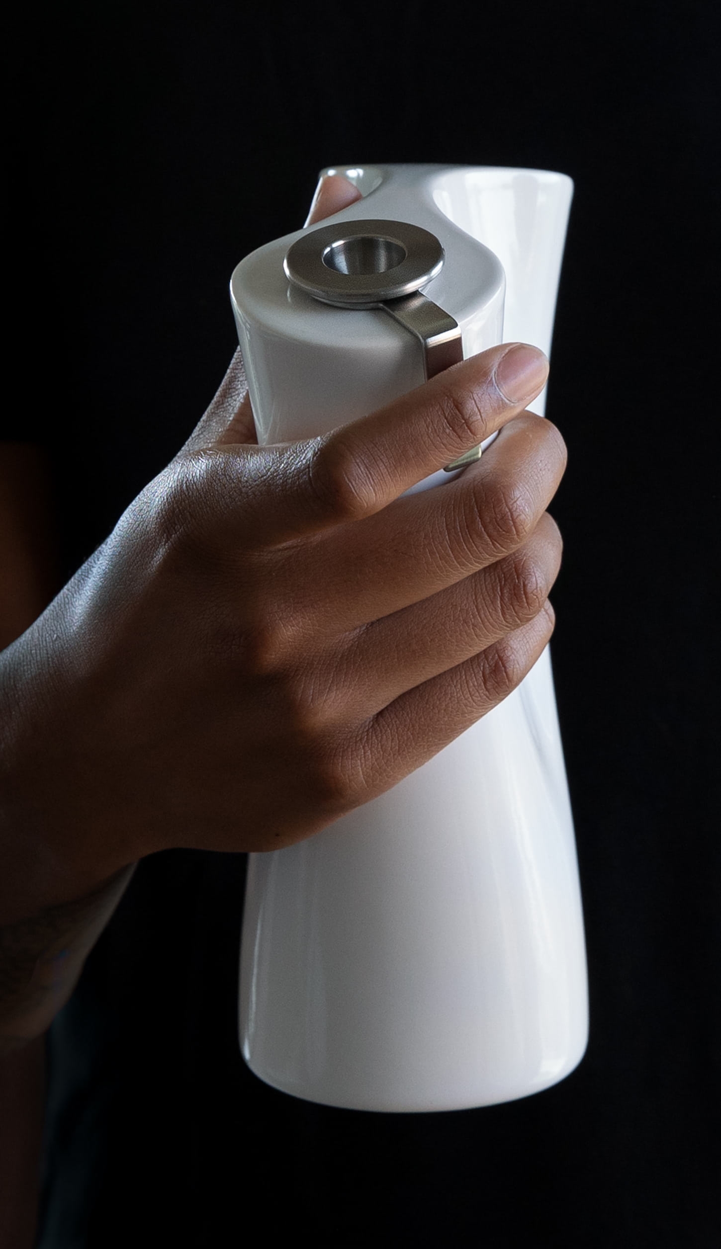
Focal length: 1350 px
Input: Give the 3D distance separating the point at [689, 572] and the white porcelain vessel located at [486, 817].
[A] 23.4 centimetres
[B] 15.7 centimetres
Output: B
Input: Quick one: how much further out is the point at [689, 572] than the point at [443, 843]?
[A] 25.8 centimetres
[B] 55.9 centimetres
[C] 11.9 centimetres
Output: C
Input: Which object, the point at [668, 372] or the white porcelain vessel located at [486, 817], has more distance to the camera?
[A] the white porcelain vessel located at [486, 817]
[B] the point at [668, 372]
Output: B
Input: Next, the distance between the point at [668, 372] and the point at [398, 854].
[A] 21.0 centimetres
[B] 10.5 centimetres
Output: A
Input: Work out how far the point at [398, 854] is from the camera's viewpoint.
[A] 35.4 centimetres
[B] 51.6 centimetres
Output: A
